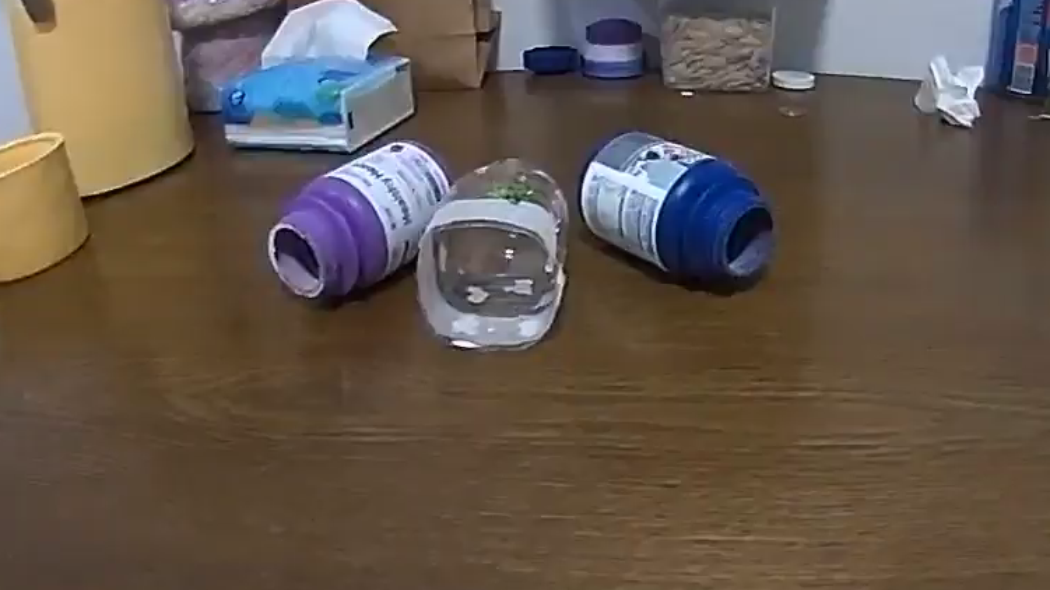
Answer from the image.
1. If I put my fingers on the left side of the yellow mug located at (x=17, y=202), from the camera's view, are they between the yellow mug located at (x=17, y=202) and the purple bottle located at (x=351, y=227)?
no
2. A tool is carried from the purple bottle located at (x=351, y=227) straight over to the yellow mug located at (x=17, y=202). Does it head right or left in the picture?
left
